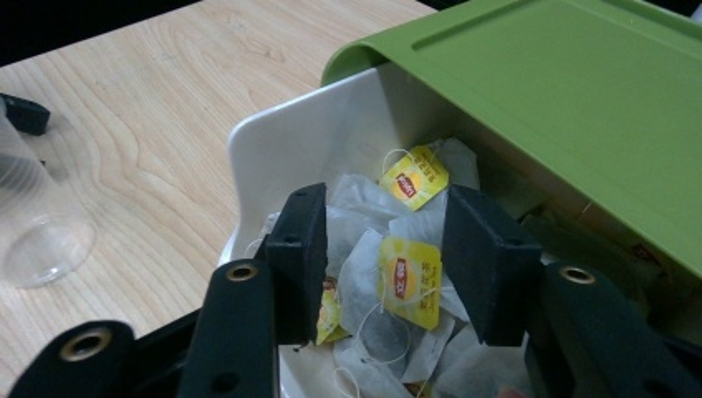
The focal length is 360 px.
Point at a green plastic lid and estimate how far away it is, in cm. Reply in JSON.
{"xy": [572, 72], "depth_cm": 12.6}
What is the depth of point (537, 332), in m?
0.068
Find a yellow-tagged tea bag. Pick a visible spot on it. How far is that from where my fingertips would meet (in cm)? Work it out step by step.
Where the fingertips would meet: pixel (378, 219), depth ≈ 11.2 cm
Yellow-tagged tea bag: pixel (411, 259), depth ≈ 13.4 cm
Forward = object depth - fingertip depth = 13.4 - 11.2 = 2.2 cm
Right of the fingertips ≈ 1.4 cm
Down from the fingertips ≈ 1.6 cm
Straight-line distance = sqrt(forward^2 + right^2 + down^2) = sqrt(2.2^2 + 1.4^2 + 1.6^2) = 3.1 cm
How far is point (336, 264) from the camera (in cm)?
16.3
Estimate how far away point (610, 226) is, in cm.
16.2
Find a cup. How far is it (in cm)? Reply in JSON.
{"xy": [47, 229], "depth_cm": 20.0}
